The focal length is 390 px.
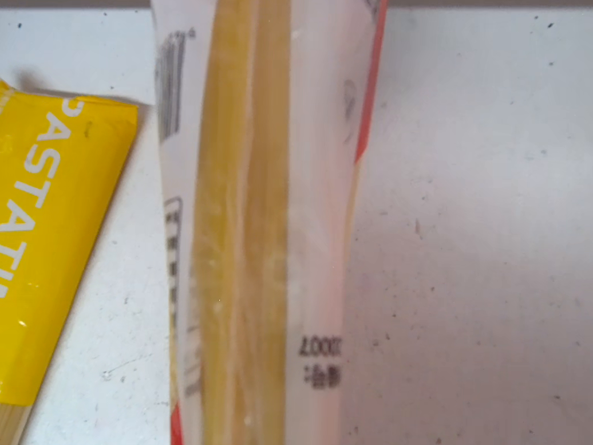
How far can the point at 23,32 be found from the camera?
0.762ft

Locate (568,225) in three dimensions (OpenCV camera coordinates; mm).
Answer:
(120, 3, 189)

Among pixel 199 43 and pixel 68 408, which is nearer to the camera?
pixel 199 43

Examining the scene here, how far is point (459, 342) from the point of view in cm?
17.5

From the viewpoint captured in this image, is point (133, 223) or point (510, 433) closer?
point (510, 433)

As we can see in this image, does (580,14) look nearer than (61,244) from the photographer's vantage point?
No

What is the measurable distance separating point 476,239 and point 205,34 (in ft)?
0.49

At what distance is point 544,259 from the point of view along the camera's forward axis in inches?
7.28

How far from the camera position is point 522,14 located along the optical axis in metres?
0.22

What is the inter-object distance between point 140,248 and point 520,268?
180 mm

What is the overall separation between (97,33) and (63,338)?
6.61 inches

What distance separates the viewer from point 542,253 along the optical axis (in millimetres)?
186

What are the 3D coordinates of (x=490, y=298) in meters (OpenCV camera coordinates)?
(0.085, 0.033, 0.180)

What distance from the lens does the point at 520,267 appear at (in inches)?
7.25

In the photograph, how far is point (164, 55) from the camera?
91 mm

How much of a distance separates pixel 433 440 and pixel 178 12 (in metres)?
0.17

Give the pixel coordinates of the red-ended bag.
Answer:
(246, 220)

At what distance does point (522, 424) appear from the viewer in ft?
0.54
